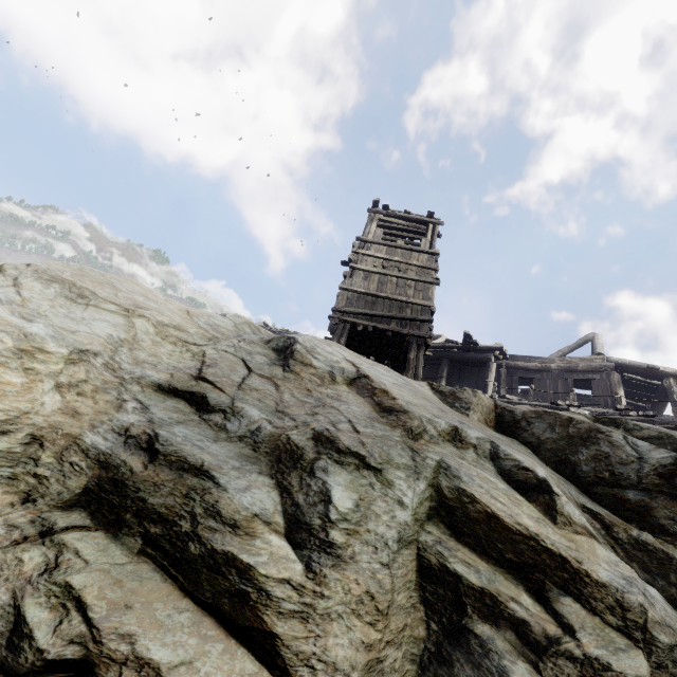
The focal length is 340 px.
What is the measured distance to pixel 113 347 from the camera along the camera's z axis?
3.33m

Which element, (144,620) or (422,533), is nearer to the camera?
(144,620)

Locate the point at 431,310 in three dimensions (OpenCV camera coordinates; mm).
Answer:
(3444, -1043, 12594)

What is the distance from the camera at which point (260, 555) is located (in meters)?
2.37

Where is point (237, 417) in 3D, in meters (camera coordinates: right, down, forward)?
(-0.97, 0.75, 3.24)

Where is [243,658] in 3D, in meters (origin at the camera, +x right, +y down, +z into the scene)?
(-0.64, 2.15, 2.27)

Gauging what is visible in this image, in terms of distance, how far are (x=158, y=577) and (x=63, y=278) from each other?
309cm

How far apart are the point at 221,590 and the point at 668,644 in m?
3.68

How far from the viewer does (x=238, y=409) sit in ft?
10.8

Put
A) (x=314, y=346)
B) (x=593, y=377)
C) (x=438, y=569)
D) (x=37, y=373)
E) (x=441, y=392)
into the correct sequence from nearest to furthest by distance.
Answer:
(x=37, y=373) < (x=438, y=569) < (x=314, y=346) < (x=441, y=392) < (x=593, y=377)

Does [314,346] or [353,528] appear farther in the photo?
[314,346]

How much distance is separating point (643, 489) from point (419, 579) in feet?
12.4

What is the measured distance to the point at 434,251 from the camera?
44.8 feet

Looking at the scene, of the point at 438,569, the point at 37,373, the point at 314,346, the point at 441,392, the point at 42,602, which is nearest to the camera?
the point at 42,602

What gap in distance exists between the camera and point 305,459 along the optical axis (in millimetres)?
2969

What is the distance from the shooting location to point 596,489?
4.92m

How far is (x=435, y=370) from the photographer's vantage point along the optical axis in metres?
20.4

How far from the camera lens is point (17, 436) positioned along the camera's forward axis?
248 cm

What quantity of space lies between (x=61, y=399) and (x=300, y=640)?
2579 millimetres

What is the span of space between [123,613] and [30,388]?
1743 mm

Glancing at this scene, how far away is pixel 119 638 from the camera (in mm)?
2020

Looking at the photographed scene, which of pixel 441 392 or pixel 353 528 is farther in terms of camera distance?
pixel 441 392

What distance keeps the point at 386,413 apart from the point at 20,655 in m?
3.19
